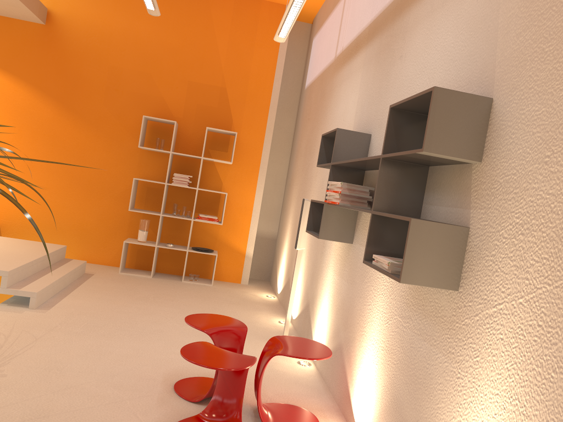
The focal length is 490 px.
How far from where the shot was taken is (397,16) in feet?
10.8

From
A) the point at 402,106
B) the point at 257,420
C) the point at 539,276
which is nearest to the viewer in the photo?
the point at 539,276

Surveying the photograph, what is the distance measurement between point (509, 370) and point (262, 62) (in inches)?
224

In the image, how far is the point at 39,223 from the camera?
6.33 metres

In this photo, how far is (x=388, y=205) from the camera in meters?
2.41

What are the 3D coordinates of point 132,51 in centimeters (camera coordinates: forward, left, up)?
(636, 195, 208)

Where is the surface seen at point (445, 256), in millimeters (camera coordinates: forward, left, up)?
(1961, -658, -182)

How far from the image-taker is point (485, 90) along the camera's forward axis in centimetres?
201

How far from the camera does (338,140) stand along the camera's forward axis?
3.41 m

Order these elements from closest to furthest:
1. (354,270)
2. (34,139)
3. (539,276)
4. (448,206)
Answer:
(539,276)
(448,206)
(354,270)
(34,139)

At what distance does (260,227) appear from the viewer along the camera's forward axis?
7235mm

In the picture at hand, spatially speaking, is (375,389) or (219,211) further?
(219,211)

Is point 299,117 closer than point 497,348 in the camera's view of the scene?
No

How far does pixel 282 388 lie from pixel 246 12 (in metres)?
5.03

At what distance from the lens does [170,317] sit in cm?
461

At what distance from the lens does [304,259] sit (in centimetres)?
501

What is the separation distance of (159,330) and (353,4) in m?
3.47

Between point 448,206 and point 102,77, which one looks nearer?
point 448,206

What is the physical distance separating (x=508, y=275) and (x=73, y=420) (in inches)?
86.8

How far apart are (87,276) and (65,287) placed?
0.64 m

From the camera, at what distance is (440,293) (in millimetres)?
2124

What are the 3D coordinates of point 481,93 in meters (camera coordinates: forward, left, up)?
(2.04, -0.84, 0.49)

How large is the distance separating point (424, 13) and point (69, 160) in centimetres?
503
